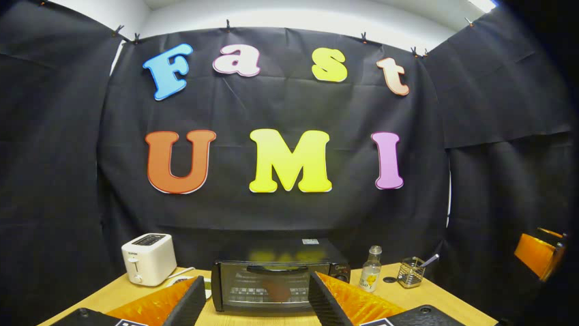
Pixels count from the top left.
So how far away from us is pixel <140, 150> in this picture (m)? Answer: approximately 0.751 m
Tell me the distance from the viewpoint to pixel <262, 195>. I need it in m. Answer: approximately 0.807 m
Which is further into the scene, pixel <101, 168> or the white toaster? Answer: pixel <101, 168>
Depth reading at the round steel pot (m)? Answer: no round steel pot in view
So is the black electric oven further from the camera than 1 m, would you say? Answer: nope
